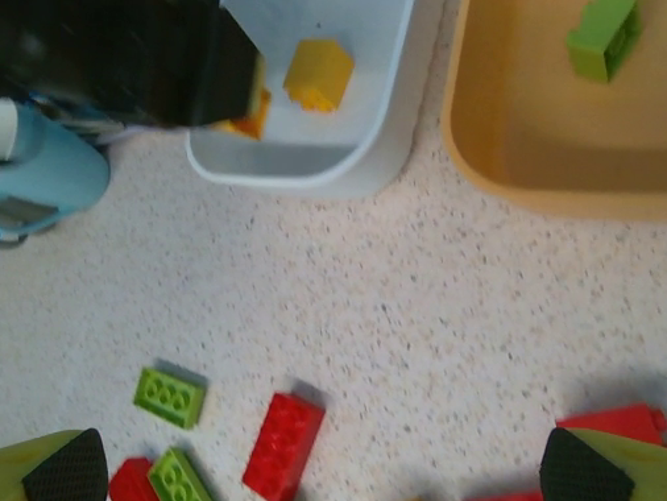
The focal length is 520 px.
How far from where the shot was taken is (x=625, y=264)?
268 millimetres

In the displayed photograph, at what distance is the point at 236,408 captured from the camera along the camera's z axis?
1.207ft

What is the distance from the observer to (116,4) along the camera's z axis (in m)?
0.220

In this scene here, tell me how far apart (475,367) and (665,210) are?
125 mm

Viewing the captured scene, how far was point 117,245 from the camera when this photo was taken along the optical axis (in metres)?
0.485

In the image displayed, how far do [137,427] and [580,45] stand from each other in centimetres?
40.8

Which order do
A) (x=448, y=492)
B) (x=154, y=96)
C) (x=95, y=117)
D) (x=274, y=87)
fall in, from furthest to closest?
(x=274, y=87), (x=448, y=492), (x=95, y=117), (x=154, y=96)

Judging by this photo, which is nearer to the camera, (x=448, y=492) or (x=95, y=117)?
(x=95, y=117)

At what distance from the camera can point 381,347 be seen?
324 millimetres

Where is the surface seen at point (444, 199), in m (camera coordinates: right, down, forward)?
(0.070, -0.032, 0.327)

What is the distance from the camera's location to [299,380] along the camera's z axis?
348mm

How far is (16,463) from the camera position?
7.3cm

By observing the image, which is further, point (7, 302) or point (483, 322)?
point (7, 302)

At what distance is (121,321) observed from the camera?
457mm

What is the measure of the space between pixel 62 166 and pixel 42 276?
140 mm

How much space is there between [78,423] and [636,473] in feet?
1.596

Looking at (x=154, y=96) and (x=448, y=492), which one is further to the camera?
(x=448, y=492)

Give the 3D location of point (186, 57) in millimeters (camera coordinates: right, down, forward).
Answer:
(-68, -89, 238)

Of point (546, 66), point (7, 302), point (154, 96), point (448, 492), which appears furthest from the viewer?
point (7, 302)

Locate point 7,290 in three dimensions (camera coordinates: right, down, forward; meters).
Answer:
(-0.373, 0.046, 0.571)

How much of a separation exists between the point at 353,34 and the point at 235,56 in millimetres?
167

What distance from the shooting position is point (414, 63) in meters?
0.311

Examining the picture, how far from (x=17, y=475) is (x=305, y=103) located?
0.346 m
